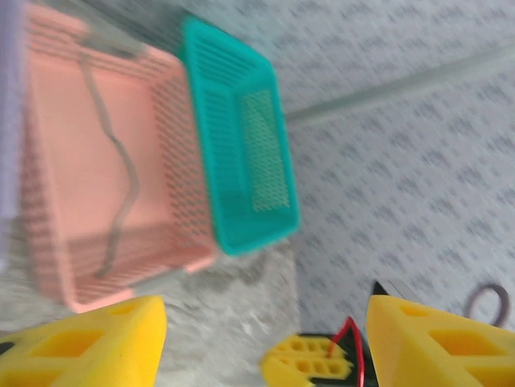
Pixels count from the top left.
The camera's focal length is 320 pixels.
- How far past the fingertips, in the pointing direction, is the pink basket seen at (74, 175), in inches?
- 11.1 inches
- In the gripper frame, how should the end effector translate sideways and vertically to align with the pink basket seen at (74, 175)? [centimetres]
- left by 23.1 centimetres; down by 7.2 centimetres
